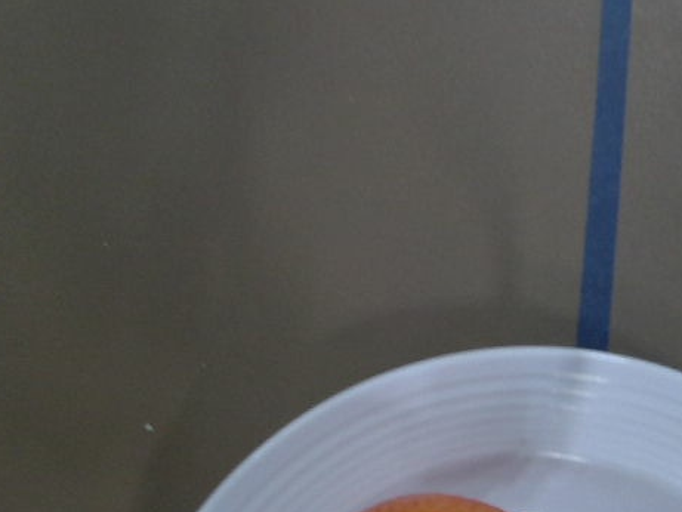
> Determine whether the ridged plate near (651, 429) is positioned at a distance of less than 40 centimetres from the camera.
yes
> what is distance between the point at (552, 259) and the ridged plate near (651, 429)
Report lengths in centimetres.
6.1 centimetres
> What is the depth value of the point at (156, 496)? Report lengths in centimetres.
21.6 centimetres
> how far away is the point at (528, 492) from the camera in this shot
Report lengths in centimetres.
18.8 centimetres
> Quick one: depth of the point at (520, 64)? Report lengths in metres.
0.228 metres
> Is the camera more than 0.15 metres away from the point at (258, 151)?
yes
